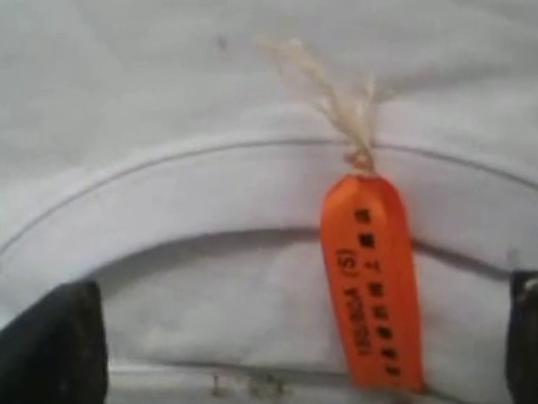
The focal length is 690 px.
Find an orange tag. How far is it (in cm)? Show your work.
Pixel: (369, 254)
Edge pixels: (358, 176), (383, 387)
Span in the image = sqrt((383 - 358)**2 + (387 - 176)**2) = 212 px
Real span ~ 4.4 cm
Depth = focal length * real span / span in the image = 690 * 4.4 / 212 = 14.3 cm
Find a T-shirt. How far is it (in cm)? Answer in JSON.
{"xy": [69, 113], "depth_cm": 16.0}
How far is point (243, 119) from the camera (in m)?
0.15
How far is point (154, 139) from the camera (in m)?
0.15
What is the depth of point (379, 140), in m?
0.14
